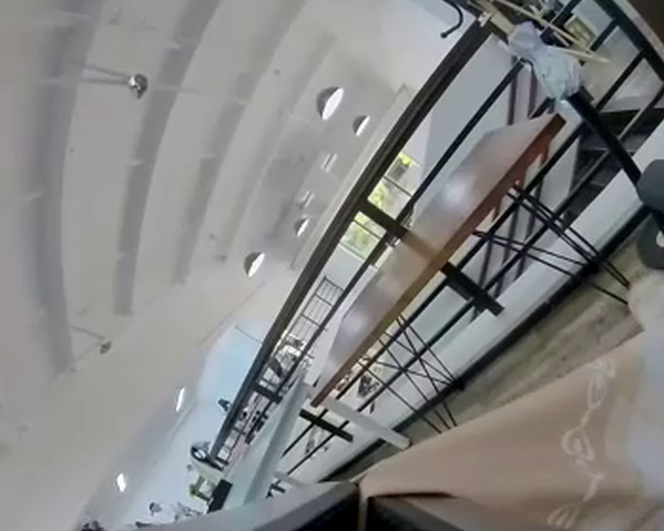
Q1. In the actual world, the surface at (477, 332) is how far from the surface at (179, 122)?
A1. 4.37 meters

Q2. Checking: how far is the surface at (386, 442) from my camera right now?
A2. 1.56 meters

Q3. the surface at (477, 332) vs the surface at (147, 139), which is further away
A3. the surface at (147, 139)

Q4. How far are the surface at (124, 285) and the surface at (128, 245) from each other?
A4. 0.62 meters

